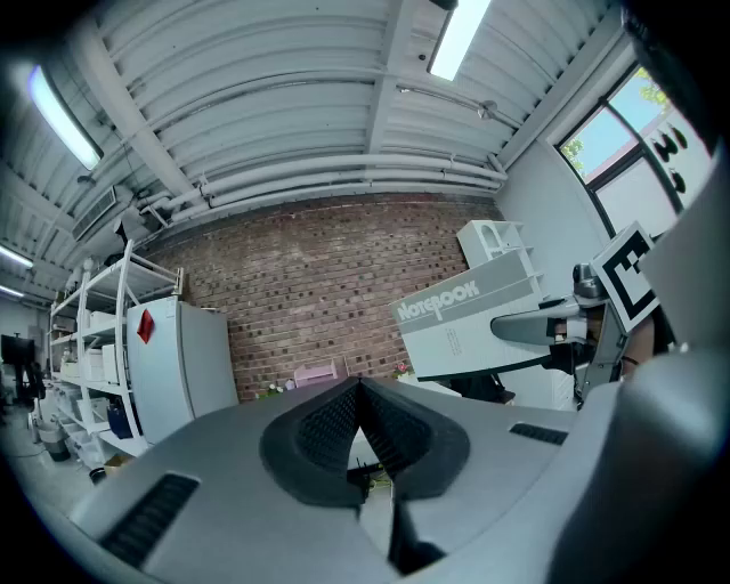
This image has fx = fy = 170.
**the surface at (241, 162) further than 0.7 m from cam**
yes

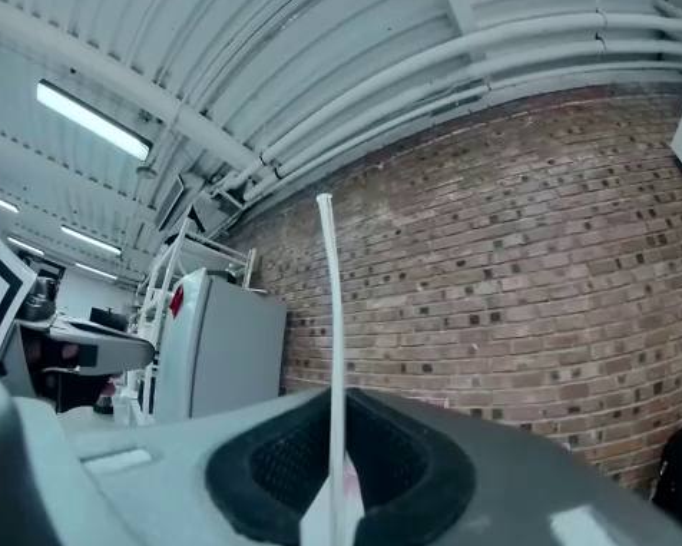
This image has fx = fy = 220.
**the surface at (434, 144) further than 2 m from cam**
no

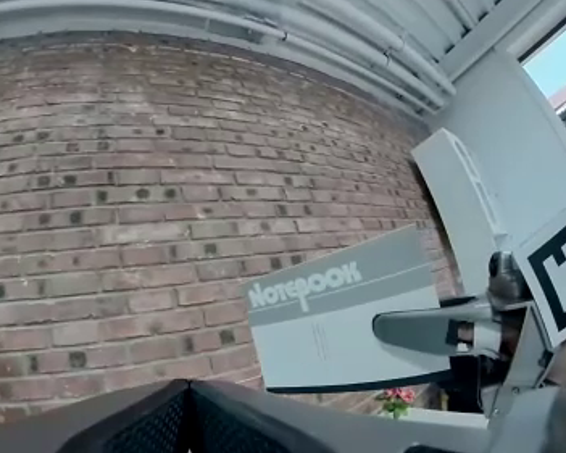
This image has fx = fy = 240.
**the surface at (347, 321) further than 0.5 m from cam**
no

